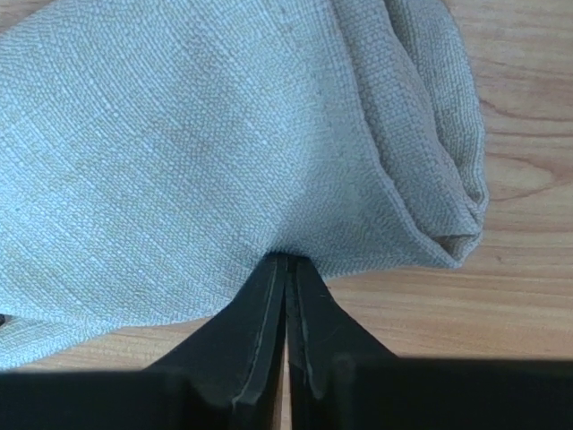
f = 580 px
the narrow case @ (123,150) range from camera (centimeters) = 14
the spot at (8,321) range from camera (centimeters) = 17
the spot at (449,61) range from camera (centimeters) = 12
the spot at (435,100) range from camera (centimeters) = 13
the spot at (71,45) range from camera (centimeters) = 13
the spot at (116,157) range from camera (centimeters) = 14
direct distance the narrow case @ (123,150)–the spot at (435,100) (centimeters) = 7
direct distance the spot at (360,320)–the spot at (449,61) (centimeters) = 8
